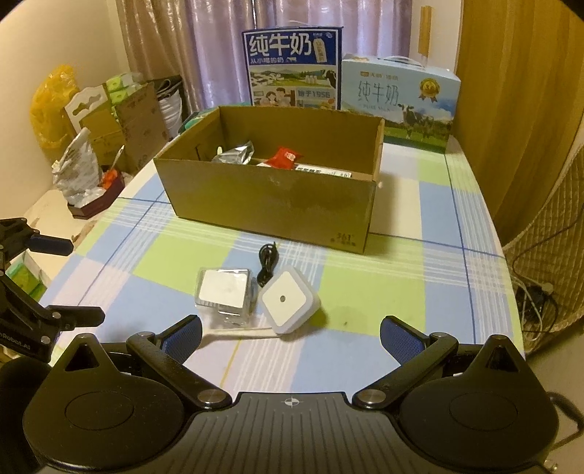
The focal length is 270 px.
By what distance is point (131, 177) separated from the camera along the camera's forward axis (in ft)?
3.568

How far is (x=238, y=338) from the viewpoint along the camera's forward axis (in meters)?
0.318

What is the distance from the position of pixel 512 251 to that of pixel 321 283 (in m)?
0.856

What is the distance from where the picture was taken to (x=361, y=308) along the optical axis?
0.336 metres

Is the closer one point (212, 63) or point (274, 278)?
point (274, 278)

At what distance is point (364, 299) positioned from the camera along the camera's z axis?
0.344 metres

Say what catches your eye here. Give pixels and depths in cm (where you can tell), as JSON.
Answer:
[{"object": "cardboard box", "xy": [277, 204], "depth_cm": 36.6}, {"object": "cable", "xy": [267, 264]}, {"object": "table", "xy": [383, 284], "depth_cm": 35.7}]

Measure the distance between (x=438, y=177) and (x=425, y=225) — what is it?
0.167m

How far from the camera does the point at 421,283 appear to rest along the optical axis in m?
0.352

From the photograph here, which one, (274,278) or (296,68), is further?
(296,68)

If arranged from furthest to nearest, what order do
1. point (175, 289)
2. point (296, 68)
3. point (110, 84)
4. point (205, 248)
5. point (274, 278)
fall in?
1. point (110, 84)
2. point (296, 68)
3. point (205, 248)
4. point (175, 289)
5. point (274, 278)

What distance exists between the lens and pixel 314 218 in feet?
1.203

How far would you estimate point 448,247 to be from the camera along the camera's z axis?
1.285 ft

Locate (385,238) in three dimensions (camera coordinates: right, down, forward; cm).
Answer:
(14.7, -2.2, 41.2)

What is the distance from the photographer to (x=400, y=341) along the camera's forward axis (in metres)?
0.103

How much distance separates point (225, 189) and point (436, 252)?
334 millimetres

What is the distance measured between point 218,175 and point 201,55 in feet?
4.925

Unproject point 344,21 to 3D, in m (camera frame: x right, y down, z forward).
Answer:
(0.271, -1.191, 1.013)
